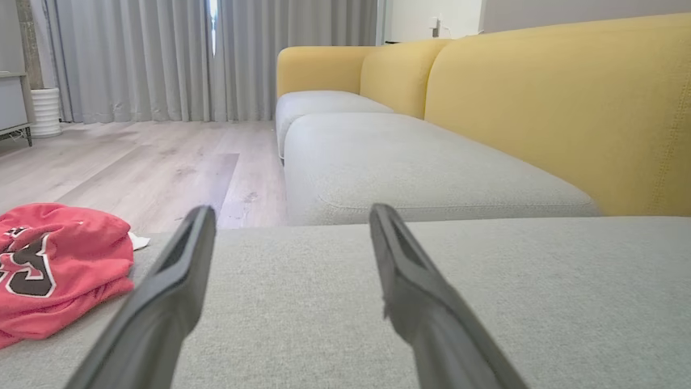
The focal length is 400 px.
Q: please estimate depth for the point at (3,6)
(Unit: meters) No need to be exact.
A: 2.53 m, roughly.
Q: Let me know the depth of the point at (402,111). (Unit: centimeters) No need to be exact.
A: That's 196 cm.
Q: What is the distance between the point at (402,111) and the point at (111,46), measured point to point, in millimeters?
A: ~2857 mm
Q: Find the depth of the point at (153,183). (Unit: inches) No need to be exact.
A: I'd estimate 71 in.
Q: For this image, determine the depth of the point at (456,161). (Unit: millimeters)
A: Around 892 mm.
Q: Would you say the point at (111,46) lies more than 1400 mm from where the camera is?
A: Yes
